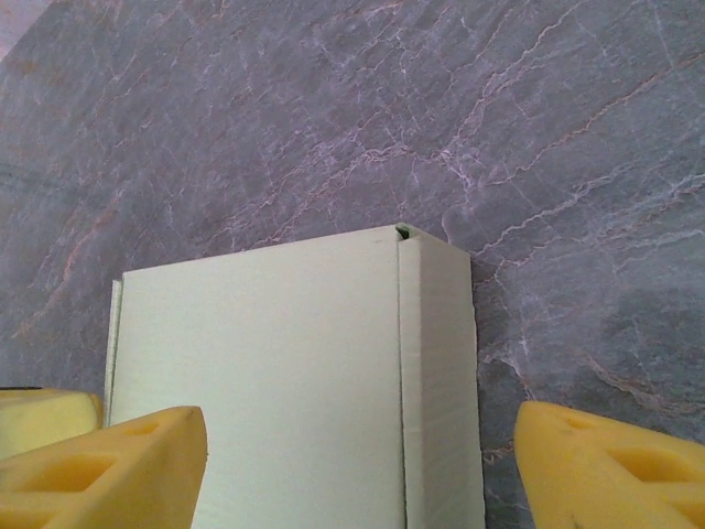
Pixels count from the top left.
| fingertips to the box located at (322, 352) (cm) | 3.2 |
